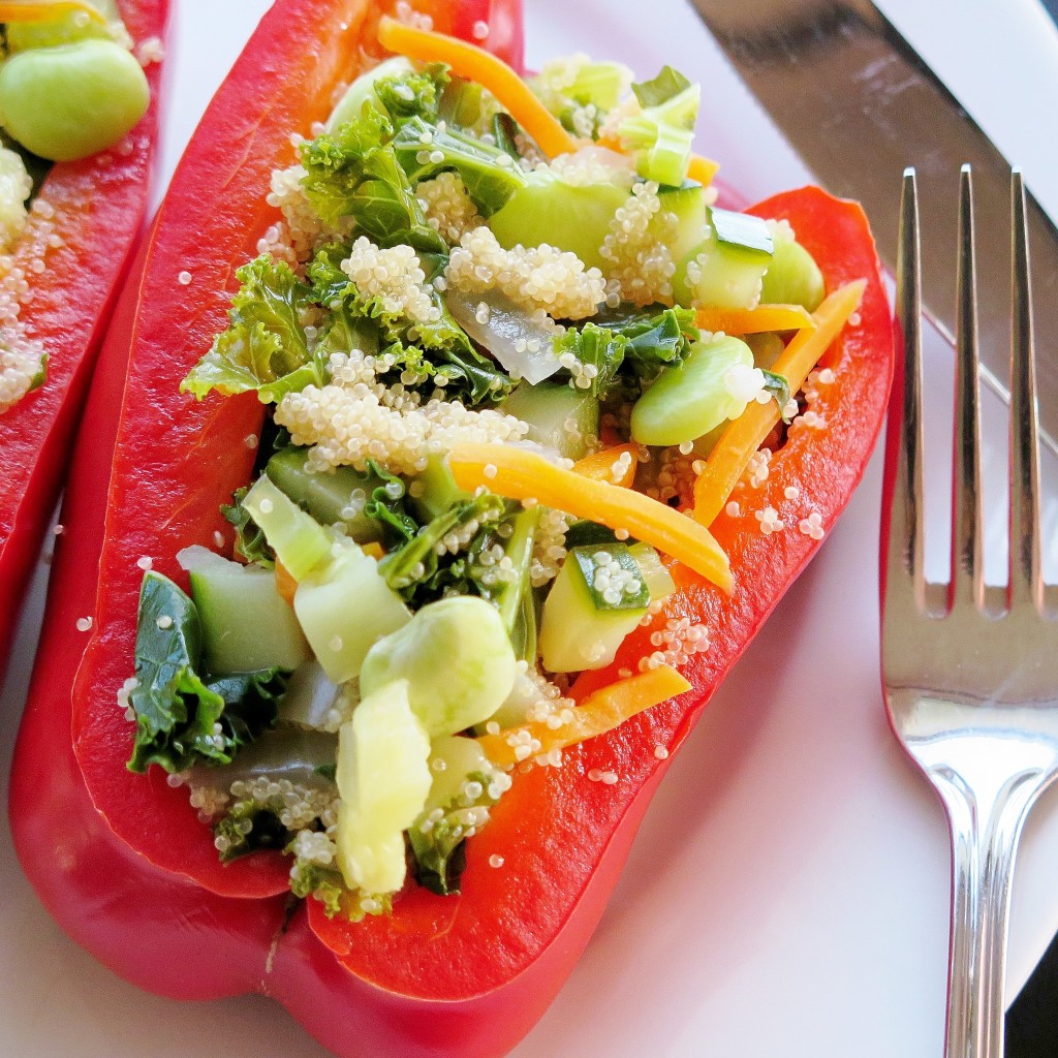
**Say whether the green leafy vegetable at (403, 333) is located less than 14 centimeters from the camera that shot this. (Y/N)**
N

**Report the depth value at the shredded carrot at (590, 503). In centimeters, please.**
Approx. 19.9 centimeters

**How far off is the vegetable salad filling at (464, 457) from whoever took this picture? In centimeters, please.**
Approx. 19.5 centimeters

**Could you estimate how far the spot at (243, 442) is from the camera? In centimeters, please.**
Approx. 21.1 centimeters

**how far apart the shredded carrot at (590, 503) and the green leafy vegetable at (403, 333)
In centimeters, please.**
Approx. 3.3 centimeters

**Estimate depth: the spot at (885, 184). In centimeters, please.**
Approx. 26.7 centimeters

